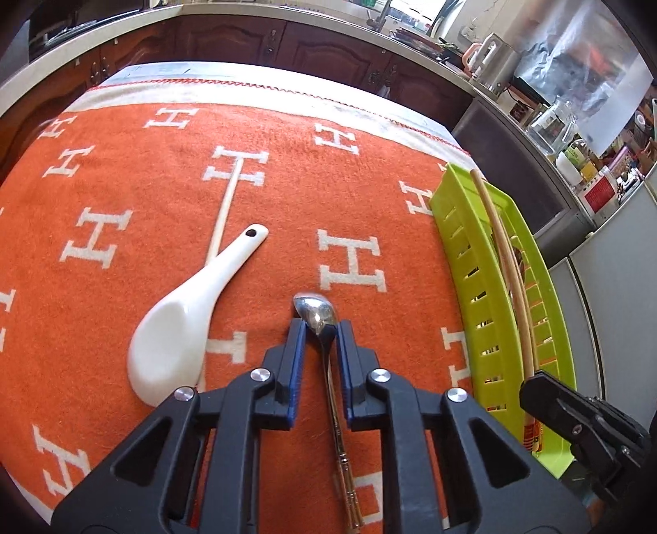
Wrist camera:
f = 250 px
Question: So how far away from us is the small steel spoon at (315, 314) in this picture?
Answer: Looks like 12.8 centimetres.

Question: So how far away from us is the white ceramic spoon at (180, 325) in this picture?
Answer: Looks like 9.4 centimetres.

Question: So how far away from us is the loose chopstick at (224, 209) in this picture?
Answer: Looks like 15.0 centimetres.

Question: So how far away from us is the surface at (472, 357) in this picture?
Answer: Looks like 15.0 centimetres.

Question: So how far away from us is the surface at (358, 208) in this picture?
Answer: Looks like 19.3 centimetres.

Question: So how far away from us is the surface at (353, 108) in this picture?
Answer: Looks like 31.2 centimetres.

